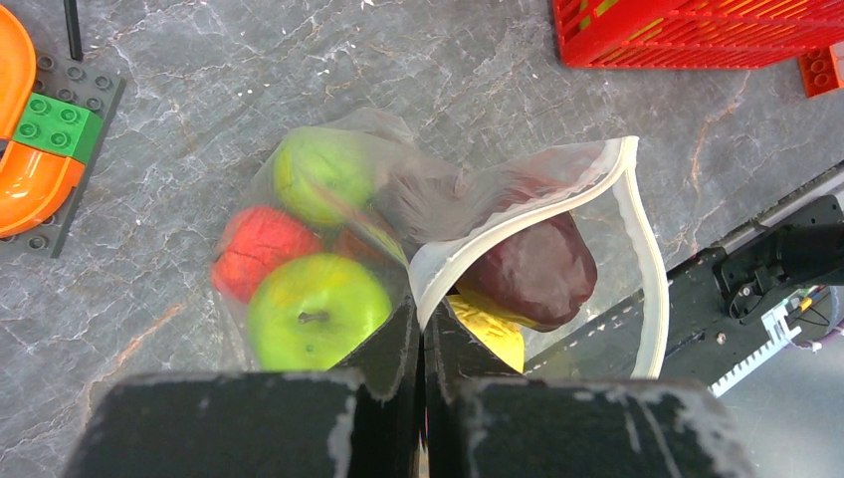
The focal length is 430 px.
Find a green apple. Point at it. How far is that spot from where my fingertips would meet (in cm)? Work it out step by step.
Where the fingertips would meet: pixel (423, 294), depth ≈ 14.9 cm
Green apple: pixel (320, 306), depth ≈ 22.3 cm
Forward = object depth - fingertip depth = 22.3 - 14.9 = 7.4 cm
Right of the fingertips ≈ -5.4 cm
Down from the fingertips ≈ 1.6 cm
Straight-line distance = sqrt(forward^2 + right^2 + down^2) = sqrt(7.4^2 + (-5.4)^2 + 1.6^2) = 9.3 cm
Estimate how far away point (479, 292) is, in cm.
22.4
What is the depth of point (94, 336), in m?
0.28
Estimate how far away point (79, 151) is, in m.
0.27
